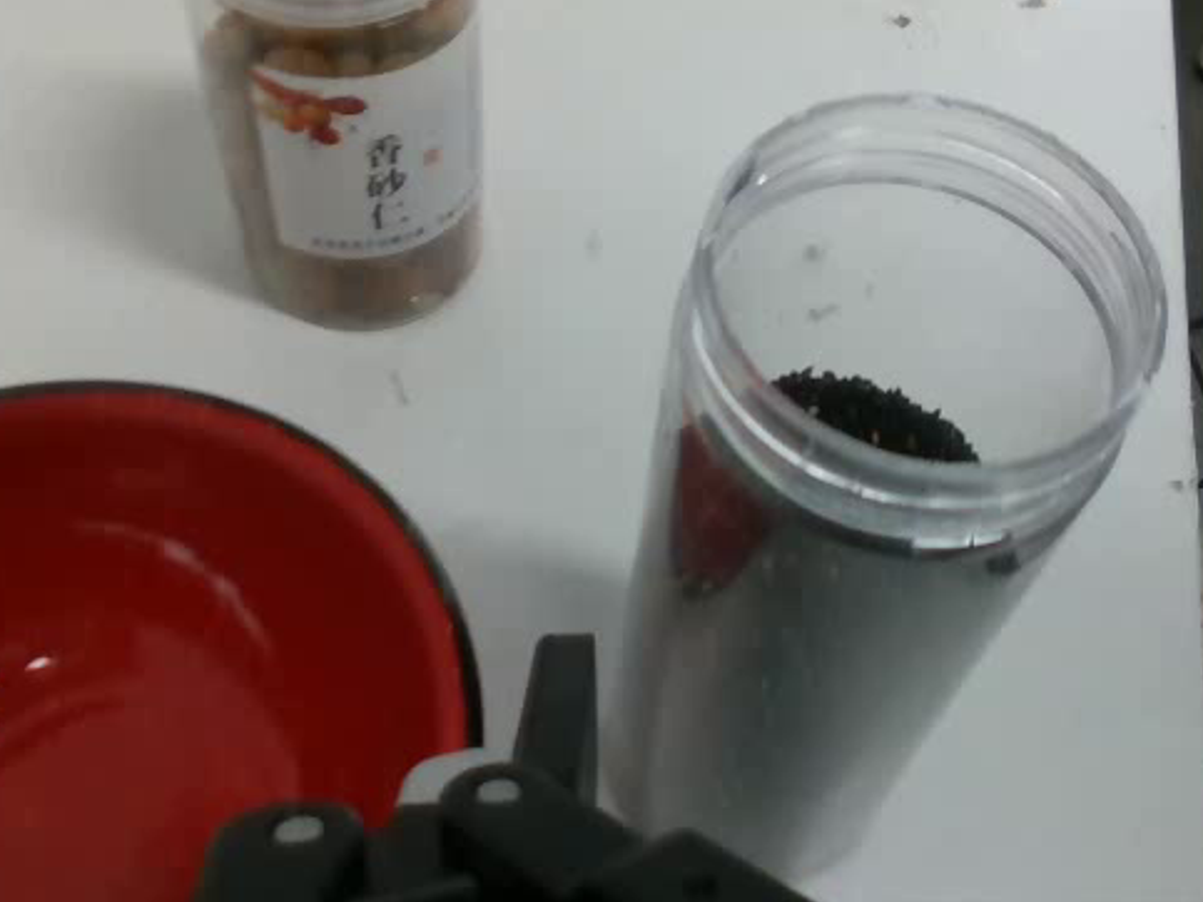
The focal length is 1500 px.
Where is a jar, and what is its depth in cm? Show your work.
Position in the image: (885, 581)
Edges: (659, 410), (1052, 555)
Span in the image = √((1052 − 659)² + (555 − 410)²) = 419 px
Real span ≈ 5.8 cm
Distance = focal length × real span ÷ span in the image = 1500 × 5.8 ÷ 419 = 20.8 cm
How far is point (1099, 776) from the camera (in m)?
0.352
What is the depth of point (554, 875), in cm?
12.5
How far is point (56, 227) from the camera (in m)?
0.398
